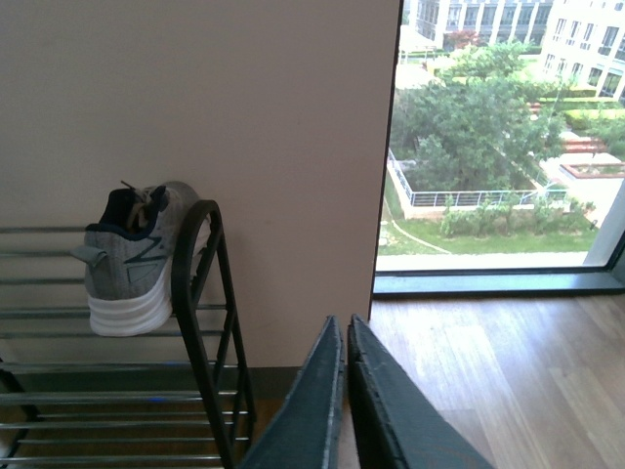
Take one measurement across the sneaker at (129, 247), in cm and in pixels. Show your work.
Real size ≈ 16.3 cm
Endpoints: (108, 335), (144, 189)
Size in pixels = √((144 − 108)² + (335 − 189)²) = 150 px
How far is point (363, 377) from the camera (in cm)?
7.5
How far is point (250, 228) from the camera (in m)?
0.618
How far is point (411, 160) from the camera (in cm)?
100.4
